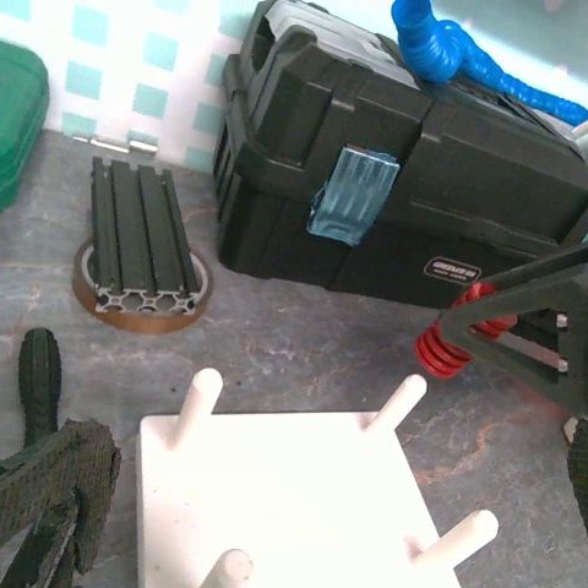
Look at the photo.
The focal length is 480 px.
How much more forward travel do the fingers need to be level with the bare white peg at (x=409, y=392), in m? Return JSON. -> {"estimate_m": 0.157}
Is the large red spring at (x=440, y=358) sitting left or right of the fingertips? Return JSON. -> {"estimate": "right"}
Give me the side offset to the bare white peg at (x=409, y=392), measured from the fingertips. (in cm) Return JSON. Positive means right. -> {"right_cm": 3.5}
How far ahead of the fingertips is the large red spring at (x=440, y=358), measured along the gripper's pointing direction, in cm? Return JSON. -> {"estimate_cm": 15.9}
